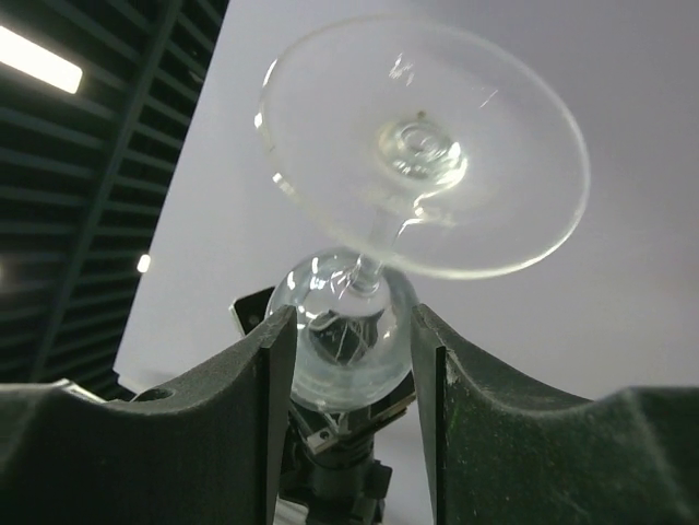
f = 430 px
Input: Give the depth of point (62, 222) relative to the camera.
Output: 2080 mm
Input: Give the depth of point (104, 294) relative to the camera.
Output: 2551 mm
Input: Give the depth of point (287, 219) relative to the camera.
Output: 689 mm
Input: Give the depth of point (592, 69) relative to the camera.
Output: 594 mm
